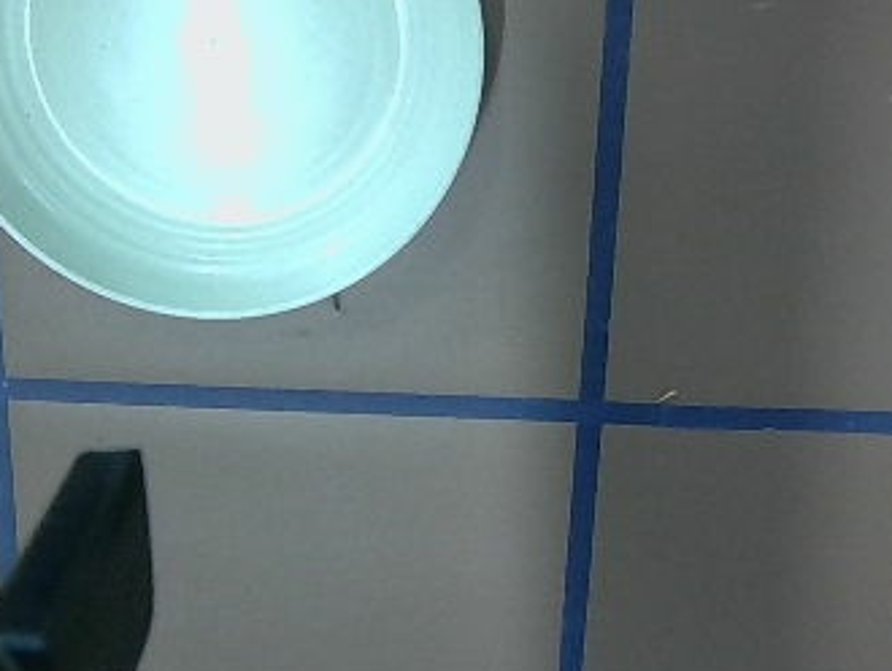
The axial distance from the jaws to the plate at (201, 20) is 31 centimetres.
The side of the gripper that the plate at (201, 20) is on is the left.
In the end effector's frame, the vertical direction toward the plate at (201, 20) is up.
